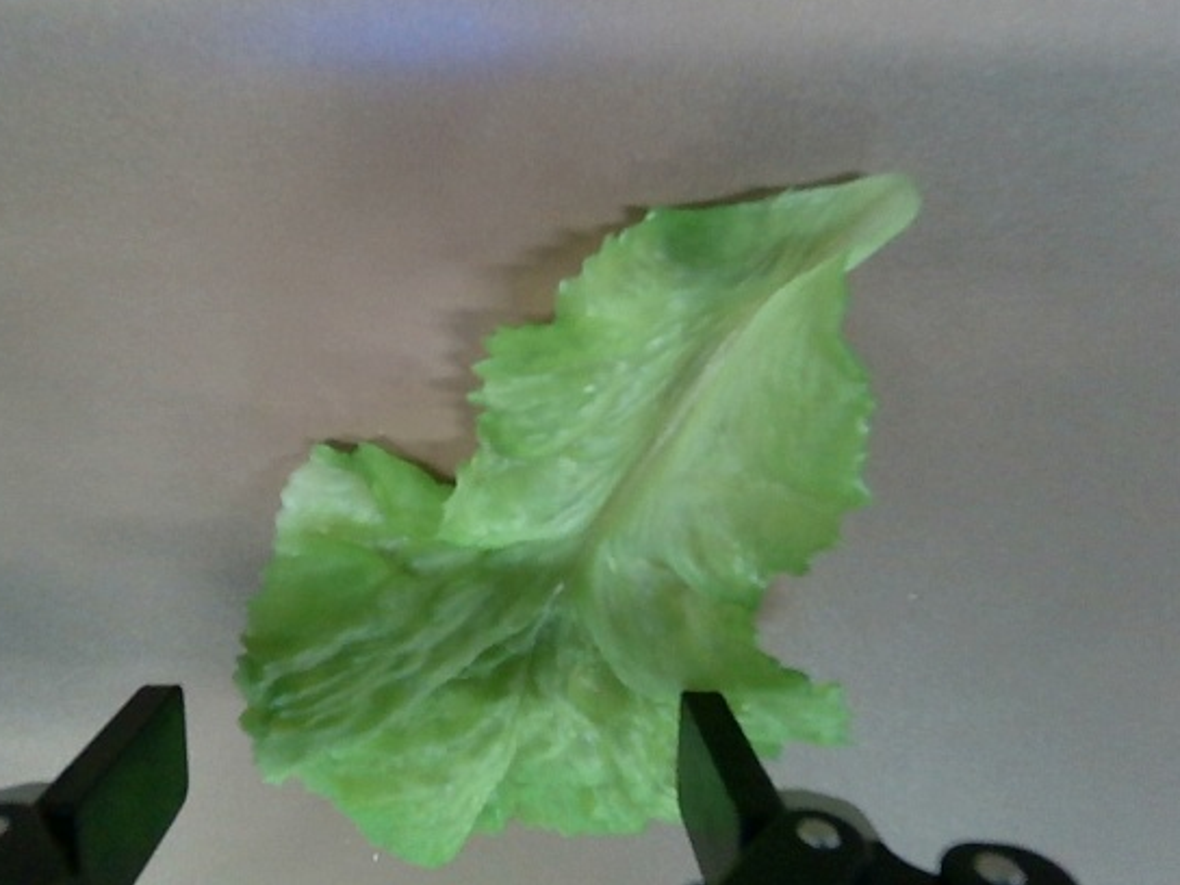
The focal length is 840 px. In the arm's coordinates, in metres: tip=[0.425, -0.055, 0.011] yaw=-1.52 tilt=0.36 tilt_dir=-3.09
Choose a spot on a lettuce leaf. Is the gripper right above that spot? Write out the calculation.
Lettuce leaf: at (469, 660)
Going straight down, the gripper lands at: (440, 710)
Gap right in the picture ≈ 0.007 m
Gap up in the picture ≈ 0.017 m
Picture right, in the arm's axes = (cos(yaw), sin(yaw)) = (cos(-1.52), sin(-1.52)) = (0.051, -0.999)
Picture up, in the arm's axes = (-sin(yaw), cos(yaw)) = (0.999, 0.051)
Move = gap right * picture right + gap up * picture up = 0.007 * (0.051, -0.999) + 0.017 * (0.999, 0.051) = (0.017, -0.006) m
Goal = tip + move = (0.425, -0.055) + (0.017, -0.006) = (0.442, -0.061) m
Distance to move = sqrt(0.017^2 + (-0.006)^2) = 0.018 m
Lined up (within 0.02 m)? 0.018 < 0.02, so yes
